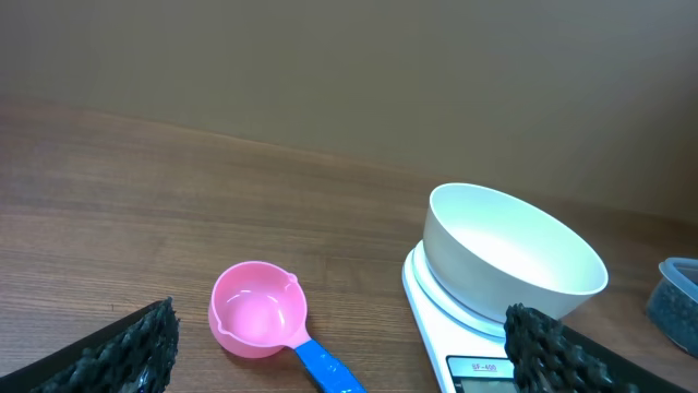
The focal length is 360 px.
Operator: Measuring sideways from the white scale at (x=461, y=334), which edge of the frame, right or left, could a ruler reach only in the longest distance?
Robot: left
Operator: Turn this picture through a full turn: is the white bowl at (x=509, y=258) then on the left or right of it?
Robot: right
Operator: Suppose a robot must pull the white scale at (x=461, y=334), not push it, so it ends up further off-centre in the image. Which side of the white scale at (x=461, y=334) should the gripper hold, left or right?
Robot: right
